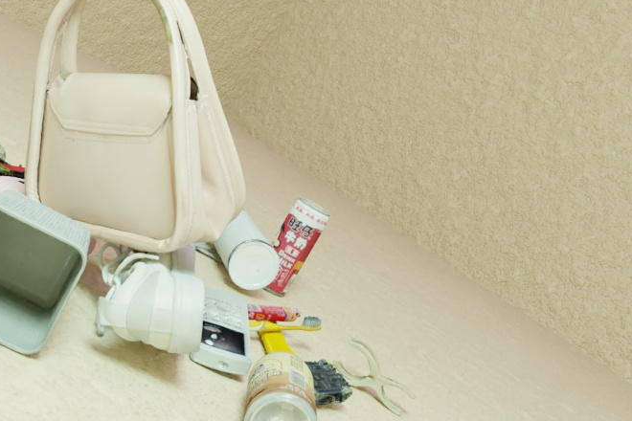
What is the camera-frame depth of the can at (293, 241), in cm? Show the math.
Edge pixels: (317, 204), (268, 290)
Real size across the view ≈ 13.8 cm
Apparent size = √((317 - 268)² + (290 - 204)²) = 99 px
Focal length ≈ 880 px
Distance from the camera = focal length · real size / apparent size = 880 · 13.8 / 99 = 122.7 cm
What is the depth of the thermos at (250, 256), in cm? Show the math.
Edge pixels: (224, 228), (268, 285)
Real size across the view ≈ 9.8 cm
Apparent size = √((268 - 224)² + (285 - 228)²) = 72 px
Distance from the camera = focal length · real size / apparent size = 880 · 9.8 / 72 = 119.8 cm
